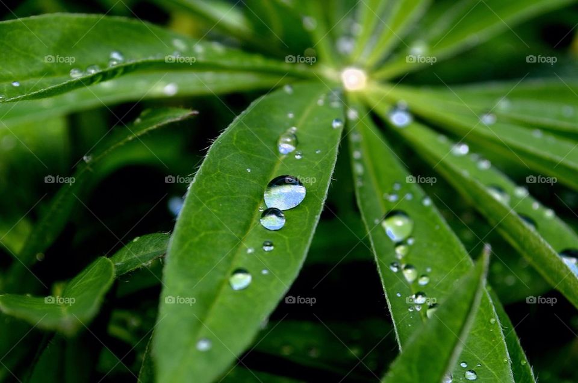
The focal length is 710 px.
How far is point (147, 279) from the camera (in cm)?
10.8
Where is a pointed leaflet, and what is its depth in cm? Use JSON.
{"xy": [80, 183], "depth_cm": 10.9}
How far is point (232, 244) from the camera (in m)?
0.086
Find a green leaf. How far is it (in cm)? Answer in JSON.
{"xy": [139, 252], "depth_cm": 9.3}
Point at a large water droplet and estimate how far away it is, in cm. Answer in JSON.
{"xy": [284, 193], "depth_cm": 9.4}
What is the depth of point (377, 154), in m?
0.122
